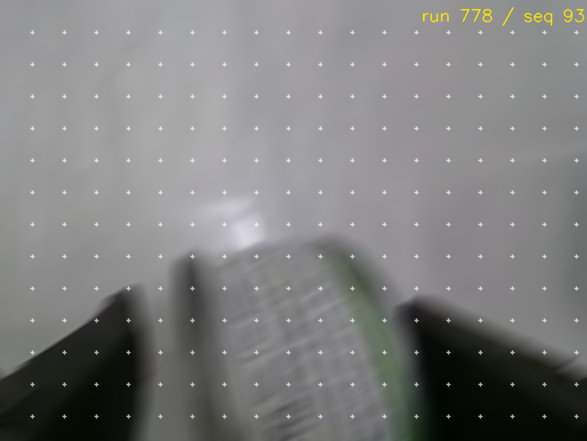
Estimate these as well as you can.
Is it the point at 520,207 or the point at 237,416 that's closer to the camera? The point at 237,416 is closest.
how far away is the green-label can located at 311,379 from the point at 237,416 I get 0.012 m.
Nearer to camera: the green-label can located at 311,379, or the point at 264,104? The green-label can located at 311,379 is nearer.
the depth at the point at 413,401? The depth is 0.085 m.
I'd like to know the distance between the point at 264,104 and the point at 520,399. I get 0.140 m.
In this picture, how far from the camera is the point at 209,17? It's about 0.197 m away.
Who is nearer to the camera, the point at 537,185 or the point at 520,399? The point at 520,399, I think.
